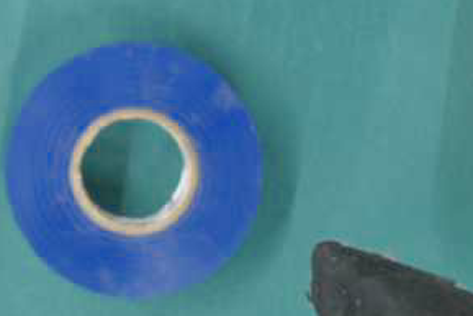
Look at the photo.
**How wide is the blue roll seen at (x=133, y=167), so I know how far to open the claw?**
7.1cm

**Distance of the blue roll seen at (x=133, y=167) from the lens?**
31.2cm

